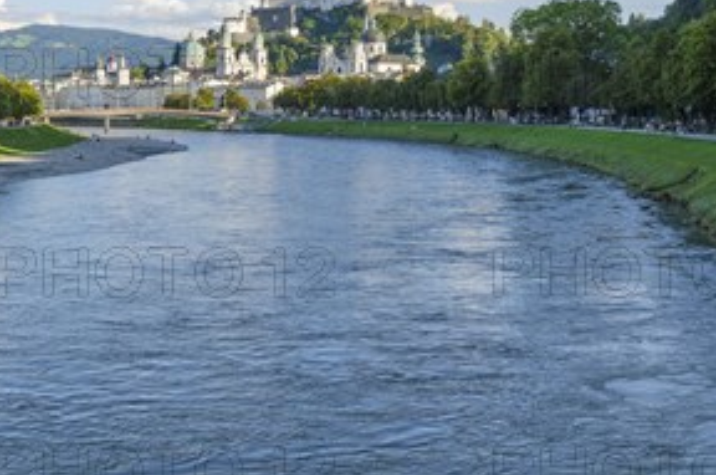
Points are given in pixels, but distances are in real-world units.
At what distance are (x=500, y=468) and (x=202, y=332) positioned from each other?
1204 cm

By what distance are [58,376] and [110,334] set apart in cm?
465

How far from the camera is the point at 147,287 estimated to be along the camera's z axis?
123ft

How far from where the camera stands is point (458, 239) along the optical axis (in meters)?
51.0

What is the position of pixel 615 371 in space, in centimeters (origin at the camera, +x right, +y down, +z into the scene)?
(539, 280, 2682)

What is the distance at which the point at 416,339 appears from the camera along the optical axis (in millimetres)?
29936

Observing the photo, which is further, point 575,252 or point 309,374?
point 575,252

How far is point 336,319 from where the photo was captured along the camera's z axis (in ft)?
107

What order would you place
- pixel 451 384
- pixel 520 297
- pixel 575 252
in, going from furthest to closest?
pixel 575 252
pixel 520 297
pixel 451 384

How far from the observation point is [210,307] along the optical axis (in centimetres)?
3396

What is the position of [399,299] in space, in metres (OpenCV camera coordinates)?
(1.15, 1.77, 35.72)

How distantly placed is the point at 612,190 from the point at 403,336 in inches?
1999

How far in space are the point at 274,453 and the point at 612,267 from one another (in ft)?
80.9

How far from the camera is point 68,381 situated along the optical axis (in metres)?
24.9

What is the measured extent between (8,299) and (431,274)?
45.4 ft

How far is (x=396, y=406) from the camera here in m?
23.5

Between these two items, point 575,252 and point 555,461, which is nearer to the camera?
point 555,461

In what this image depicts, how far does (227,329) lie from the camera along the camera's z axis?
30698mm

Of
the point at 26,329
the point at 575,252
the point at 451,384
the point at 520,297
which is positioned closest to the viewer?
the point at 451,384

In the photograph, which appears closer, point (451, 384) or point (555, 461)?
point (555, 461)

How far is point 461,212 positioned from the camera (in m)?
63.6

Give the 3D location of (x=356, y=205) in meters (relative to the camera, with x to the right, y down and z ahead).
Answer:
(-0.10, -1.84, 69.71)

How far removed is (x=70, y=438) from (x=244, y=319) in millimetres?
11511
